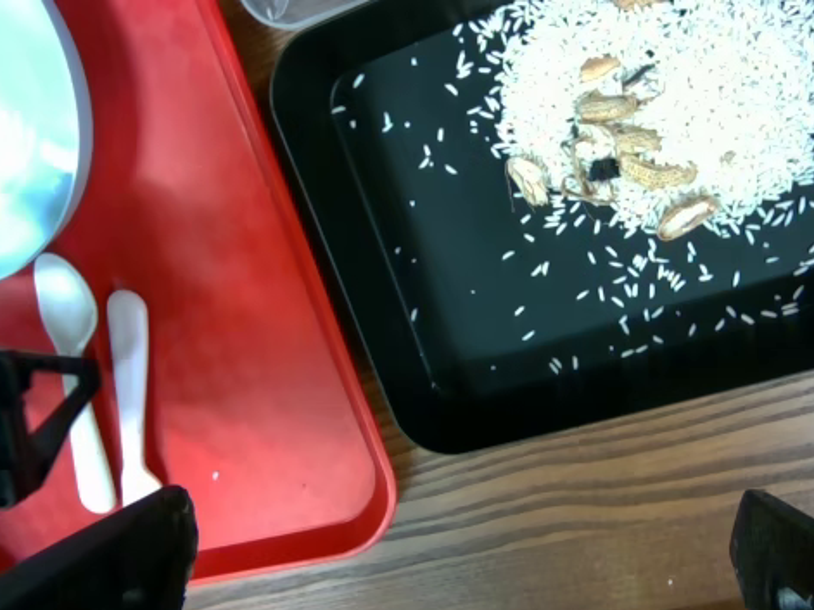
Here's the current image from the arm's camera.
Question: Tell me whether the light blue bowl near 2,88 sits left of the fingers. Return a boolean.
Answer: True

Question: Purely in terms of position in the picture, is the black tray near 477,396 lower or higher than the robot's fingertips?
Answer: Higher

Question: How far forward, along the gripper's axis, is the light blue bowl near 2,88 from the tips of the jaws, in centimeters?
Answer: Approx. 21.2 cm

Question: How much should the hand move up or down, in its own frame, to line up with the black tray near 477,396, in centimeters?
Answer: Down 8.6 cm

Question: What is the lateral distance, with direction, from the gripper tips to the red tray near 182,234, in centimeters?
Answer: Left 14.2 cm

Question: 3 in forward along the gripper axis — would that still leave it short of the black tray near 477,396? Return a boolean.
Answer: True

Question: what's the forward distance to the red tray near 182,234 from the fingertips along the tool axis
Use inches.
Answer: Approx. 7.8 in

